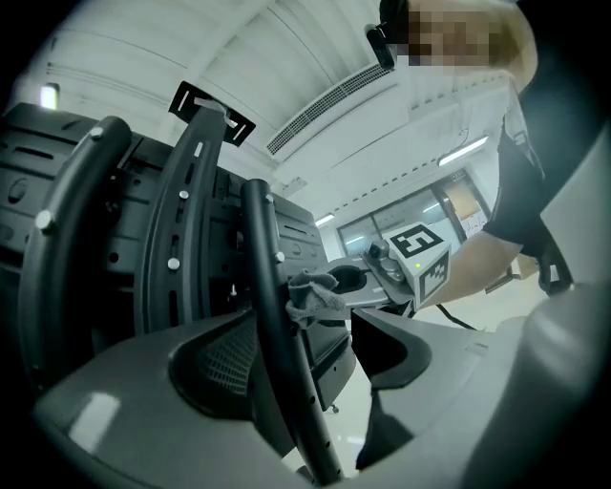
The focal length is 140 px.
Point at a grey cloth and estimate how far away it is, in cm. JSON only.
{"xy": [310, 294], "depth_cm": 13.2}
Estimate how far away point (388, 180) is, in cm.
279.2
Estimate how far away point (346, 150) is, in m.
1.459
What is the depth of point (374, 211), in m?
3.465
